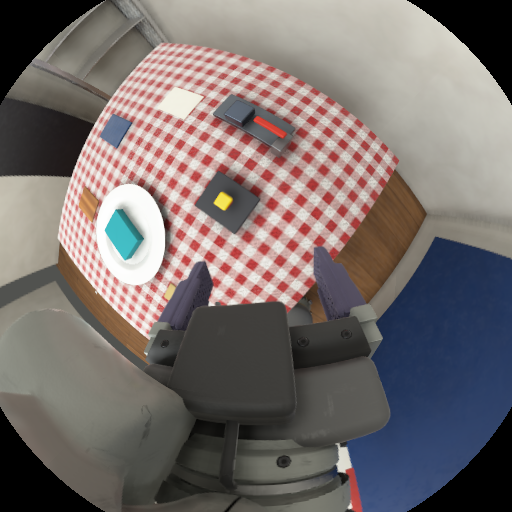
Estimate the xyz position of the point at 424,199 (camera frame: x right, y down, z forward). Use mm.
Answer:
(1378, -462, 949)

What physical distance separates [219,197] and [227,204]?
2.3 cm

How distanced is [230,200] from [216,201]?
30 mm

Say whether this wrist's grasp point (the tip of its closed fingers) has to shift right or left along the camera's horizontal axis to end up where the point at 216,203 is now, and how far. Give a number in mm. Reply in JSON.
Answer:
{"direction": "left", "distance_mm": 87}

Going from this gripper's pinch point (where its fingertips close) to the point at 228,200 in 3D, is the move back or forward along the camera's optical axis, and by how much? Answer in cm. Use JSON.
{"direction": "forward", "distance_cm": 20.0}

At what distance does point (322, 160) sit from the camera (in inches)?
14.93

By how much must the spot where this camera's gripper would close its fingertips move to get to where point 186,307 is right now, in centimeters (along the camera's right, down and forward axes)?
(-4.9, 2.3, -5.2)

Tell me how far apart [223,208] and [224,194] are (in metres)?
0.030

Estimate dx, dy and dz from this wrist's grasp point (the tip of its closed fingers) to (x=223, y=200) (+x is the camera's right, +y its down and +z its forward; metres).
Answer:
(-0.072, -0.126, 0.200)

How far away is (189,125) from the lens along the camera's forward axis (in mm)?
372

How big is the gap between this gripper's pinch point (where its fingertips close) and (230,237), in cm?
29.4

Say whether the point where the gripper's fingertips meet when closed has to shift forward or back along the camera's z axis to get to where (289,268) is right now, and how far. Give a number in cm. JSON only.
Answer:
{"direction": "forward", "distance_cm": 29.0}

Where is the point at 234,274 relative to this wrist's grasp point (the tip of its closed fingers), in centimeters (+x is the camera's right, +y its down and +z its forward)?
(-6.0, 3.8, 30.3)

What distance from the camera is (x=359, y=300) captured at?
0.085 meters

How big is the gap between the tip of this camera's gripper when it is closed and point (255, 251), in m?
0.286

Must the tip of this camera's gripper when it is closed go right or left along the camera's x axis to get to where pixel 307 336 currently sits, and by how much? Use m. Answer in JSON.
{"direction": "right", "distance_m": 0.016}

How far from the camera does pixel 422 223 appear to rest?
3.513 ft

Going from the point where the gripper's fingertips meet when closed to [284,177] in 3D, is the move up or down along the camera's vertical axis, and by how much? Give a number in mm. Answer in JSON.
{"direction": "up", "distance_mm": 198}

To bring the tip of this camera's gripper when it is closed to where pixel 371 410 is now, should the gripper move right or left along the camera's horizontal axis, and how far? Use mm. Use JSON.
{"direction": "right", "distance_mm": 31}

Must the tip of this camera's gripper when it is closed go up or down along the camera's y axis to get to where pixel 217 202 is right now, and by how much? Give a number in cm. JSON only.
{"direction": "up", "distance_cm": 12.3}
